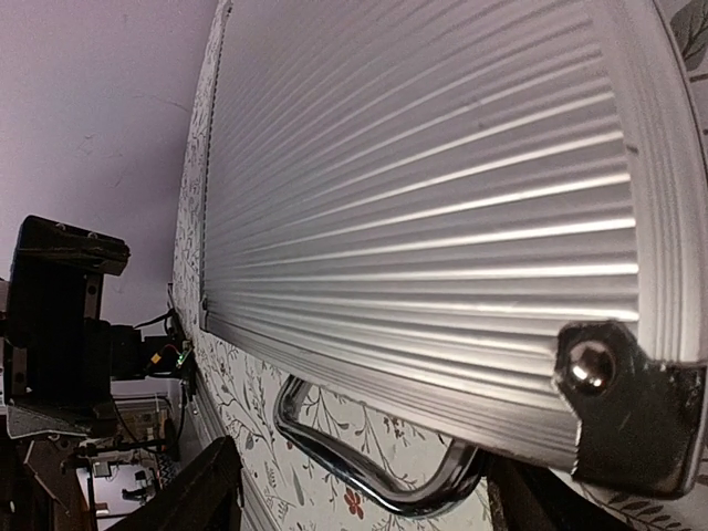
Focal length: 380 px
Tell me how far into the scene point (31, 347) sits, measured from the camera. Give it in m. Roughly 0.156m.
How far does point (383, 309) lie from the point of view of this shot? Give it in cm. Estimated at 6.7cm.
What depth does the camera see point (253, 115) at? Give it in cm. It's about 13.1cm away.
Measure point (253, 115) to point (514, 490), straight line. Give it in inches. Roughly 5.7in.
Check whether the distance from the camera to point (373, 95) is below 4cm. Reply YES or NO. NO
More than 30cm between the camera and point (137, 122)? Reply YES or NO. YES
